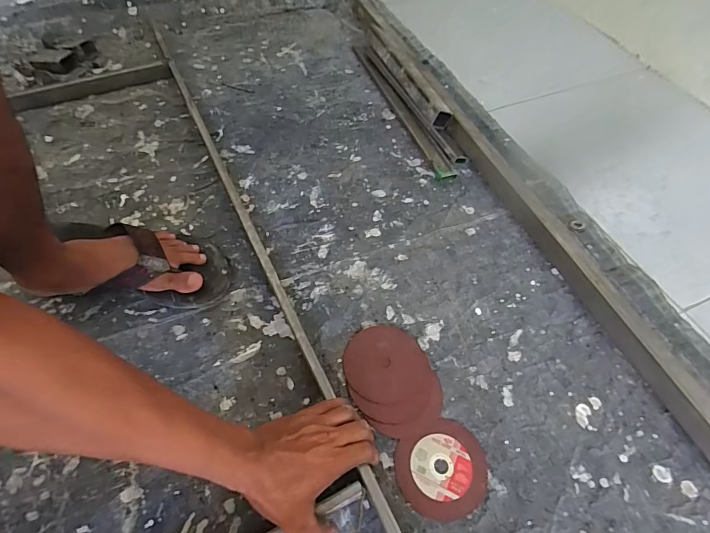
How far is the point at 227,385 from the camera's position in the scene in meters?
0.510

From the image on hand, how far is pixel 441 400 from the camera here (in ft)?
1.684

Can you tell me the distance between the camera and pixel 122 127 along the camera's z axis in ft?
2.587

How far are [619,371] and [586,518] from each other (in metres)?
0.191

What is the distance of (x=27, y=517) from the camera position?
0.432 metres

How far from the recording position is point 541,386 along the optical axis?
527mm

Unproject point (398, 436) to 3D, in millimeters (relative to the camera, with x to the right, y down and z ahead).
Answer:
(51, 201, 487)

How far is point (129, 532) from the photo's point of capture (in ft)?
1.408

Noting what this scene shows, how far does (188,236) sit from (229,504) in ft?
1.261

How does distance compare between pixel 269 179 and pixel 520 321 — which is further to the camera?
pixel 269 179

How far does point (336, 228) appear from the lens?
2.168 feet

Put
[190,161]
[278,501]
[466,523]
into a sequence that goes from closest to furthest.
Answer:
[278,501] → [466,523] → [190,161]

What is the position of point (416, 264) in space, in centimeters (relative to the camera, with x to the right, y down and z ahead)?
(9.3, -0.3, 62.7)

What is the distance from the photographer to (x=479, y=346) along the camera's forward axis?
0.554 meters

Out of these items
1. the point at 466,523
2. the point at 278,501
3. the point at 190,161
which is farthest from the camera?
the point at 190,161

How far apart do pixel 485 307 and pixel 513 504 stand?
0.801ft

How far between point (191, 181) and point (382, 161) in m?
0.338

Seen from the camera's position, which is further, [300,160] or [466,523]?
[300,160]

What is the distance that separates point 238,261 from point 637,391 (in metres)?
0.565

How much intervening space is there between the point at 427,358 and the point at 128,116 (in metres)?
0.726

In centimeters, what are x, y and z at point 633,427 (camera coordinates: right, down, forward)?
(33.9, 19.6, 50.2)

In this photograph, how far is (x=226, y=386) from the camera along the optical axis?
50.9cm

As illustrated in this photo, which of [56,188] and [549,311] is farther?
[56,188]
